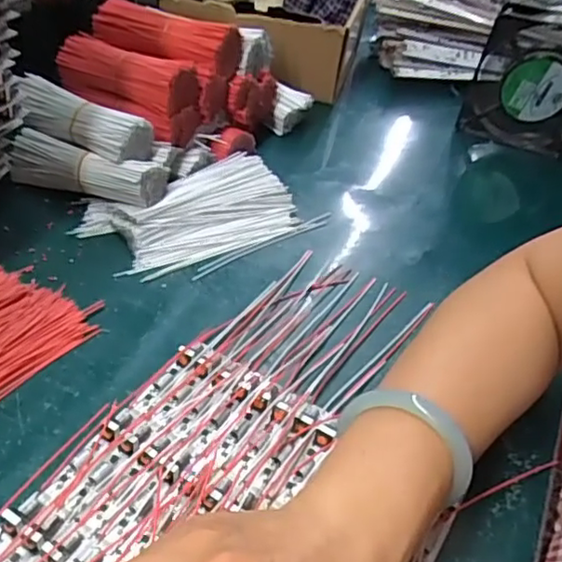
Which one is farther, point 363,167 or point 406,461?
point 363,167

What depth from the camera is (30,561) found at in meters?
0.28

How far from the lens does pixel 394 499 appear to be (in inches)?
10.52

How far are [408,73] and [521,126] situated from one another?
5.85 inches

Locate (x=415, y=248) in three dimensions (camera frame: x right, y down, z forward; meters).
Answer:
(0.110, -0.025, 0.530)

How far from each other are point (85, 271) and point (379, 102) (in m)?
0.42

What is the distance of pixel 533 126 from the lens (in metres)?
0.68

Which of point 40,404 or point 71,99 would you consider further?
point 71,99

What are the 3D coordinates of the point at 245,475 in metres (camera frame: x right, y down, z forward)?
(-0.021, 0.113, 0.339)

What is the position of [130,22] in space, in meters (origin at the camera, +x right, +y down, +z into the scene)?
(-0.142, -0.239, 0.569)

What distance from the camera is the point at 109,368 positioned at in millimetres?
384

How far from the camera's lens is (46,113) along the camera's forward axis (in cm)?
52.0

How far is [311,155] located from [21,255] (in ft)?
0.99

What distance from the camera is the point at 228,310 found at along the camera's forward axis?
44.3 cm

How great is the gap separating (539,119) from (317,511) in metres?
0.55

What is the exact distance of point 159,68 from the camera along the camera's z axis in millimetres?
506

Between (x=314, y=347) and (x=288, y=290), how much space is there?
0.197 ft

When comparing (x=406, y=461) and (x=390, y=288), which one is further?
(x=390, y=288)

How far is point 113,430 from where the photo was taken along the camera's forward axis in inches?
13.18

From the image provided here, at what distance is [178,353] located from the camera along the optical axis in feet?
1.28

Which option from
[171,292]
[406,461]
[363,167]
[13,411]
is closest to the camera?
[406,461]

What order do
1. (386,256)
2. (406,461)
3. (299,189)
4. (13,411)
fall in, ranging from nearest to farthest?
(406,461) < (13,411) < (386,256) < (299,189)

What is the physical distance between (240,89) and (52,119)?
17.1 cm
